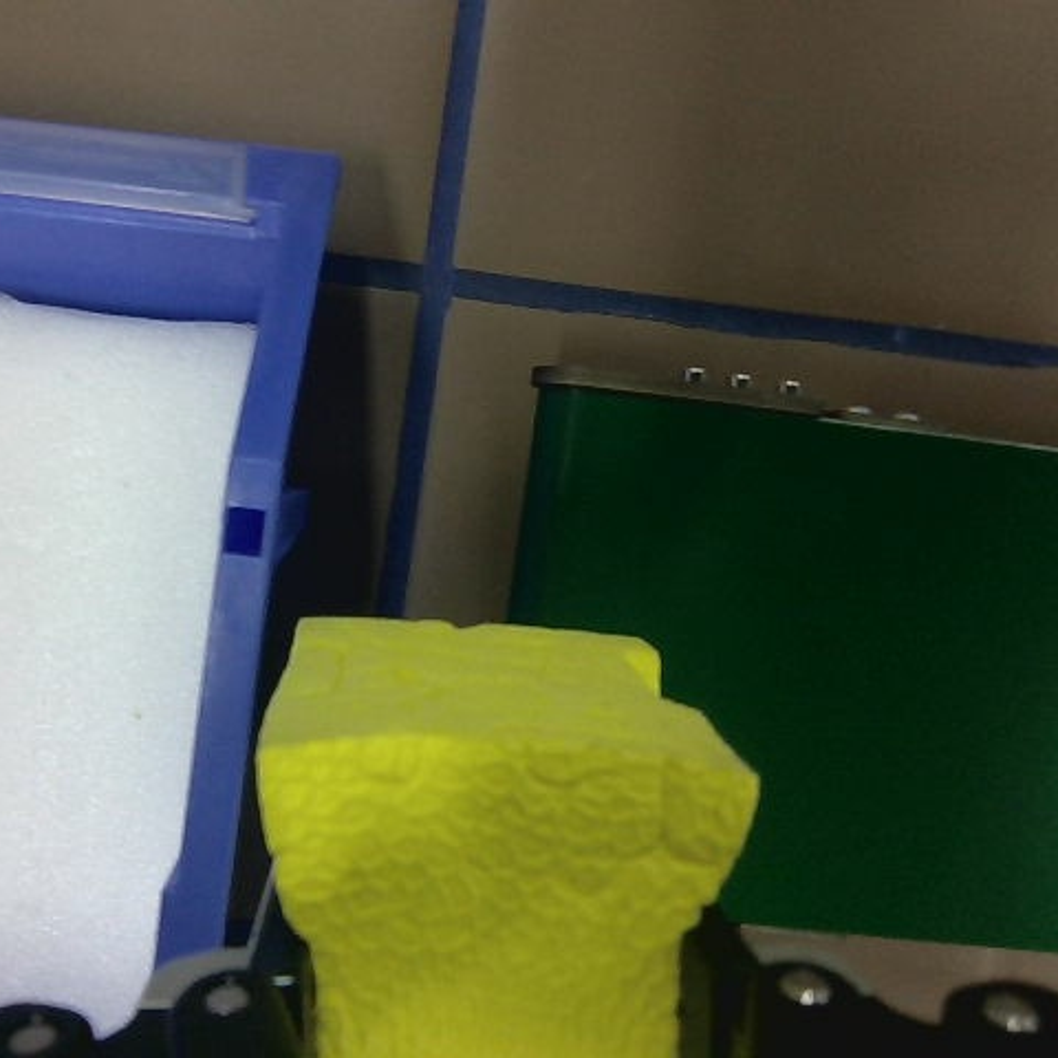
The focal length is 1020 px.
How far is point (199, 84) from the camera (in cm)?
34.5
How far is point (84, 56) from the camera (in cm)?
34.4
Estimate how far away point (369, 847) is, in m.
0.133
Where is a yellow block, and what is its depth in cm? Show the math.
Pixel: (499, 860)
Opposite edges: (265, 837), (746, 837)
Size in pixels = 746 - 265 = 481 px
Actual size ≈ 6.1 cm
Distance = focal length · actual size / size in pixels = 1020 · 6.1 / 481 = 12.9 cm
